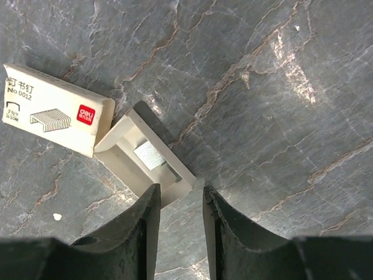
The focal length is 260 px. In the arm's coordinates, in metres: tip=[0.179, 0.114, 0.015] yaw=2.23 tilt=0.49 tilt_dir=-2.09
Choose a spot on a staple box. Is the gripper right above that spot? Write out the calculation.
Staple box: pixel (56, 110)
Going straight down, the gripper lands at: (181, 191)
Error right in the picture: about -0.061 m
Error up in the picture: about 0.047 m
Picture right, in the arm's axes = (cos(yaw), sin(yaw)) = (cos(2.23), sin(2.23)) = (-0.612, 0.790)
Picture up, in the arm's axes = (-sin(yaw), cos(yaw)) = (-0.790, -0.612)
Move = error right * picture right + error up * picture up = -0.061 * (-0.612, 0.790) + 0.047 * (-0.790, -0.612) = (0.000, -0.077) m
Goal = tip + move = (0.179, 0.114) + (0.000, -0.077) = (0.179, 0.037) m
Length of the move = sqrt(0.000^2 + (-0.077)^2) = 0.077 m
Lined up (within 0.02 m)? 0.077 >= 0.02, so no
